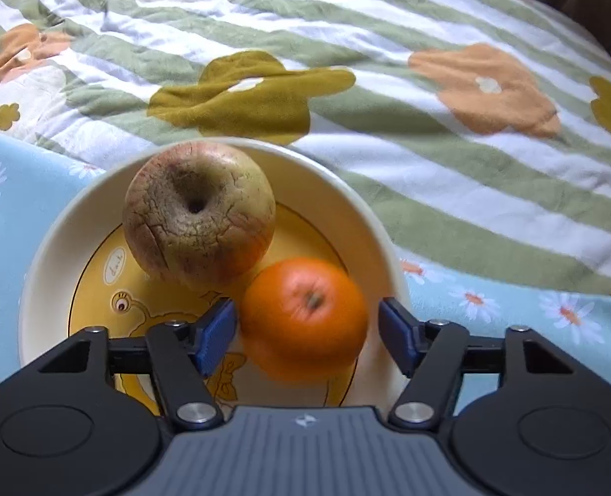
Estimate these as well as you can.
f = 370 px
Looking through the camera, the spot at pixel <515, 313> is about 7.9 inches away.
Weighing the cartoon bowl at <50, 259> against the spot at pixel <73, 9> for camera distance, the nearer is the cartoon bowl at <50, 259>.
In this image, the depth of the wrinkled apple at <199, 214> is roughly 5.9 inches.
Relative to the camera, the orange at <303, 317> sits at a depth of 5.7 inches.
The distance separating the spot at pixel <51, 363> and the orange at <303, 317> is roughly 3.8 inches.
